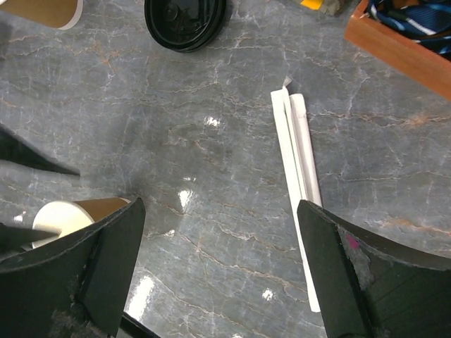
What's the forward offset of the cup from the fingertips along the tool axis?
[A] 12.6 centimeters
[B] 24.9 centimeters
[C] 6.4 centimeters
[D] 3.2 centimeters
Answer: C
Right or left: which way to slide the gripper toward the cup?
[A] right
[B] left
Answer: B
Sideways adjustment for the loose black lid?
[A] 3.9 centimeters to the left
[B] 3.9 centimeters to the right
Answer: A
How far in front of the tool tip does the loose black lid sit along the approach axis, ignoring sideways offset?
[A] 51.8 centimeters
[B] 24.3 centimeters
Answer: B
